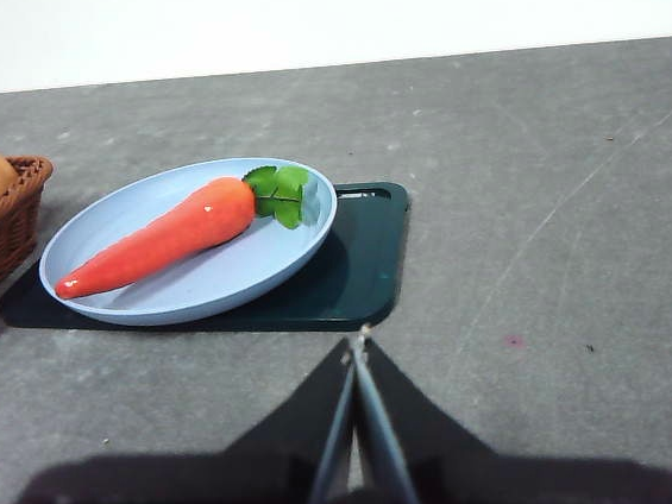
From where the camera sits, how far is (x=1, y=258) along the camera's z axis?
0.398m

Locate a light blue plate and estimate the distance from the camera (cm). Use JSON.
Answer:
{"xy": [240, 272], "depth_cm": 35.7}

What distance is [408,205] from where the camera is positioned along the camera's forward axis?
41.1cm

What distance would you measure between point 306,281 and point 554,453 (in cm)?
17.7

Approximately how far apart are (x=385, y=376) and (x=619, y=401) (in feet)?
0.609

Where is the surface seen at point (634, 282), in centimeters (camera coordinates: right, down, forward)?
(17.1, 1.7, 30.3)

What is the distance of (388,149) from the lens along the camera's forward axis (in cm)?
50.0

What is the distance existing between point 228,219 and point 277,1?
0.454 metres

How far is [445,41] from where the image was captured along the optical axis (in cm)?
69.8

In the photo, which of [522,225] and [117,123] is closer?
[522,225]

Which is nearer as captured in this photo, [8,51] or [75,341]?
[75,341]

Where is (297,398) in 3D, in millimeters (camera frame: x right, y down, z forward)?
(-7, 26, 97)

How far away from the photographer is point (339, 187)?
1.456 ft

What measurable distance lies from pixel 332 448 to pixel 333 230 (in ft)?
1.004

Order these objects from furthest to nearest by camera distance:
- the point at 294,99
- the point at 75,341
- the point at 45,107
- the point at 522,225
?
the point at 45,107
the point at 294,99
the point at 522,225
the point at 75,341

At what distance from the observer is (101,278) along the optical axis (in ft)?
1.044

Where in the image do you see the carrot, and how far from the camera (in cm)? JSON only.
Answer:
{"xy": [161, 237], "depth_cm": 34.1}

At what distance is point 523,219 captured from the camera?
1.217 ft

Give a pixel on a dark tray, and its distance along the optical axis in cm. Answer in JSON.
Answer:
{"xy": [365, 269], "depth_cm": 34.4}

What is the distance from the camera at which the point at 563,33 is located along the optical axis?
66.8cm
